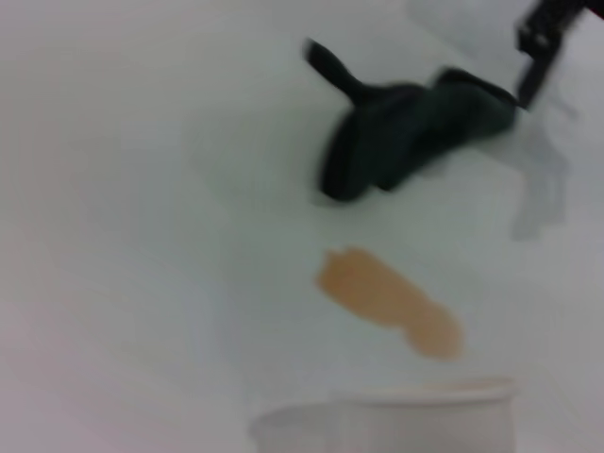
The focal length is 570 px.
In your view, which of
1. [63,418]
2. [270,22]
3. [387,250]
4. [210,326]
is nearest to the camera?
[63,418]

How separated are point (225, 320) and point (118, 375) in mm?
54

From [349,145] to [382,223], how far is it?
0.166 ft

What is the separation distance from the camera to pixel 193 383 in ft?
0.862

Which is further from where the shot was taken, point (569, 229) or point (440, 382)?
point (569, 229)

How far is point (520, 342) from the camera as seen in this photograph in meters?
0.294

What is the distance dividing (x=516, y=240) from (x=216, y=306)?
0.562ft

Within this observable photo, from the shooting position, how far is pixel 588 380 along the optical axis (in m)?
0.289

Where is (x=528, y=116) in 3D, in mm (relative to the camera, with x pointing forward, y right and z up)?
(373, 150, 73)

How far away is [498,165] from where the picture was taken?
1.148ft

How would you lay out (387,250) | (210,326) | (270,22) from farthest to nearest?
(270,22)
(387,250)
(210,326)

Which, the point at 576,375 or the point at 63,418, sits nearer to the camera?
the point at 63,418

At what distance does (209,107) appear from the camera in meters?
0.341

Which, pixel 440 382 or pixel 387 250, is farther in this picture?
pixel 387 250

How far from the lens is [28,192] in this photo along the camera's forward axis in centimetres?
29.8

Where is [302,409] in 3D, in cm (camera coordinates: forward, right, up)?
(26.3, 0.3, -8.2)

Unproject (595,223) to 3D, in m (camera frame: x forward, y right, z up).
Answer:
(0.338, 0.174, 0.004)

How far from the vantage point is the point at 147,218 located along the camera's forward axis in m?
0.300

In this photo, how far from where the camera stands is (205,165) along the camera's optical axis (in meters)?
0.321

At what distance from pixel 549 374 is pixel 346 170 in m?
0.143

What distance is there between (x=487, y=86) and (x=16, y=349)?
27.7 centimetres

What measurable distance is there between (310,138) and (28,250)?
0.537 ft

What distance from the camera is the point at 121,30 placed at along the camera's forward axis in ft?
1.180
